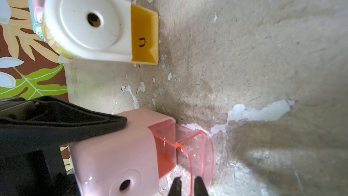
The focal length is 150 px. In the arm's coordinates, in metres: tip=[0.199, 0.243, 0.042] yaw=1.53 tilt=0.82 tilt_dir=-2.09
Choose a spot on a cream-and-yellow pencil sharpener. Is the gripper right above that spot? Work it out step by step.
Cream-and-yellow pencil sharpener: at (86, 20)
Spot straight below the gripper: (216, 163)
Error right in the image ~ -0.056 m
Error up in the image ~ 0.098 m
Image right, in the arm's axes = (cos(yaw), sin(yaw)) = (cos(1.53), sin(1.53)) = (0.041, 0.999)
Image up, in the arm's axes = (-sin(yaw), cos(yaw)) = (-0.999, 0.041)
Move = error right * image right + error up * image up = -0.056 * (0.041, 0.999) + 0.098 * (-0.999, 0.041) = (-0.100, -0.052) m
Goal = tip + move = (0.199, 0.243) + (-0.100, -0.052) = (0.099, 0.191) m
Distance to move = sqrt((-0.100)**2 + (-0.052)**2) = 0.113 m
Lined up (within 0.02 m)? 0.113 >= 0.02, so no
